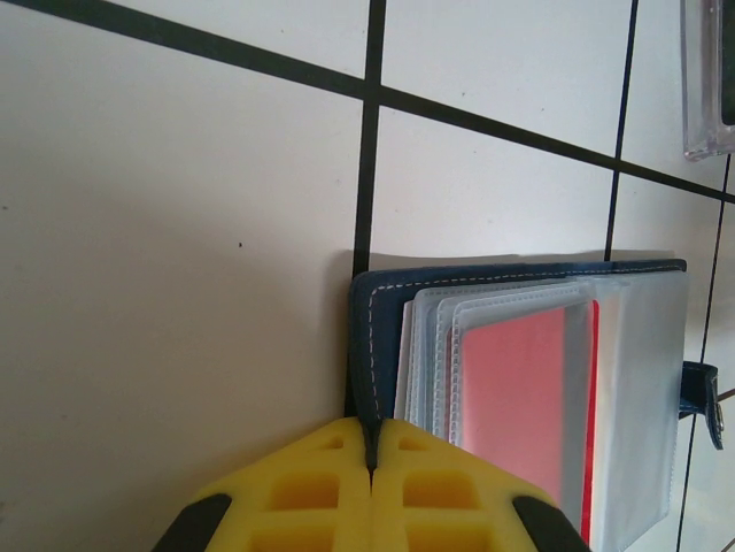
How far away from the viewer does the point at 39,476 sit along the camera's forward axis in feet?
0.21

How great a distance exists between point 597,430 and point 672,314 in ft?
0.21

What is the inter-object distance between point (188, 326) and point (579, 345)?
0.10 meters

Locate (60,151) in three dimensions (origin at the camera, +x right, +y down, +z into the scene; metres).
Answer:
(-0.042, -0.017, 0.061)

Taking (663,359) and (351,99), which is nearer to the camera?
(351,99)

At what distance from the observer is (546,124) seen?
4.84 inches

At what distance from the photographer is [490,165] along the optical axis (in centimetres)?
11.2

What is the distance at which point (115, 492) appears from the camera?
2.77 inches

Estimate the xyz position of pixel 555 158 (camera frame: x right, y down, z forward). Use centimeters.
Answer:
(5.3, -3.4, 12.7)

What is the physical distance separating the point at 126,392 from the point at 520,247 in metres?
0.10

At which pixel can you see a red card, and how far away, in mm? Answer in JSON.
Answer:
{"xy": [517, 397], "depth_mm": 111}

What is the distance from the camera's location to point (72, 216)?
63mm

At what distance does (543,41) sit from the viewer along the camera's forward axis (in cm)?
11.9

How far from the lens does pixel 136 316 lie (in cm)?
6.9

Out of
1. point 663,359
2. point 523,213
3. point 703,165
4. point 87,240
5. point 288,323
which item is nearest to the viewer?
point 87,240

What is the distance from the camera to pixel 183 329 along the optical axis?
2.90 inches

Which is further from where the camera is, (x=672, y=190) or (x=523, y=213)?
(x=672, y=190)

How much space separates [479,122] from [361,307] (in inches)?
2.15
